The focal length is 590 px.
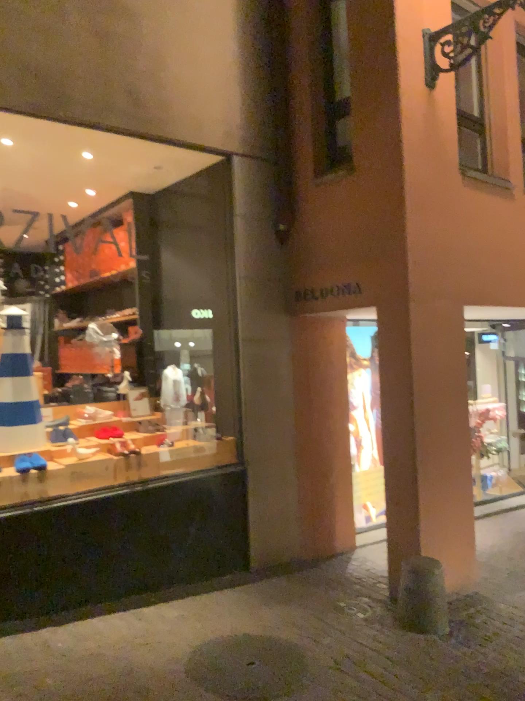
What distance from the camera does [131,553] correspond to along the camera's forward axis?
4141 mm

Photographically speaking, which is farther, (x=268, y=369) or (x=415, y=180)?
(x=268, y=369)

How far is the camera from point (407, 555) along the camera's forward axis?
4195 millimetres

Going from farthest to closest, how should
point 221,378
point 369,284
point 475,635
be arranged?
point 221,378 → point 369,284 → point 475,635

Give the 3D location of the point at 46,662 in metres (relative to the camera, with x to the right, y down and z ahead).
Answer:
(-1.14, 1.69, 3.11)

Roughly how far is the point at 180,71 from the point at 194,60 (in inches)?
7.1

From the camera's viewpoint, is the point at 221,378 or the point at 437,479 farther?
the point at 221,378

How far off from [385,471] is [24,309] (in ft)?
9.41

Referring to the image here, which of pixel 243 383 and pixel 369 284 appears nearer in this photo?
pixel 369 284

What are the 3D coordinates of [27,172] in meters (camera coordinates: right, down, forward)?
(-1.90, -1.38, 4.79)

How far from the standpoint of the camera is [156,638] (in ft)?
11.3

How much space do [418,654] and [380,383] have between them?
171 centimetres

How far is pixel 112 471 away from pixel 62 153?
239cm

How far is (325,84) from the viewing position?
15.2 feet

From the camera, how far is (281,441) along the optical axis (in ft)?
16.1

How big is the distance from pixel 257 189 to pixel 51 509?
294 cm

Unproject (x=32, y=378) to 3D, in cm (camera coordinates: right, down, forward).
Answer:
(-175, 27, 450)

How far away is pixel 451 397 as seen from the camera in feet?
14.2

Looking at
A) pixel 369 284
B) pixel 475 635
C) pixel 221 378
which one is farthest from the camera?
pixel 221 378

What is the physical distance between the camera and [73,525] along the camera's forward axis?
3904 millimetres

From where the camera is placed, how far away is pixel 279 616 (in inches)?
149

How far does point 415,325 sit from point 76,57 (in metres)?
2.99

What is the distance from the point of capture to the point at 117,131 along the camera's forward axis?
4.14 m
